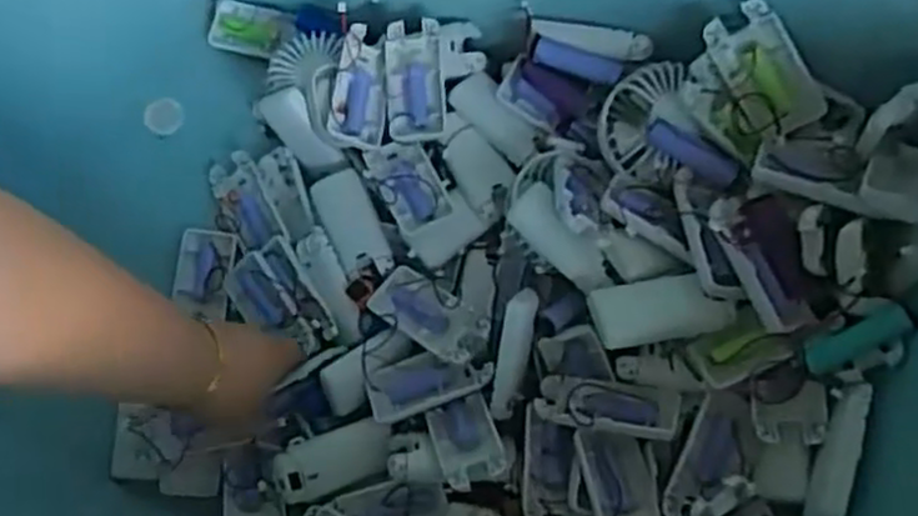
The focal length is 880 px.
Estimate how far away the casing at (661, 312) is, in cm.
58.3
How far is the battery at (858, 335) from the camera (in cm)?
55.2
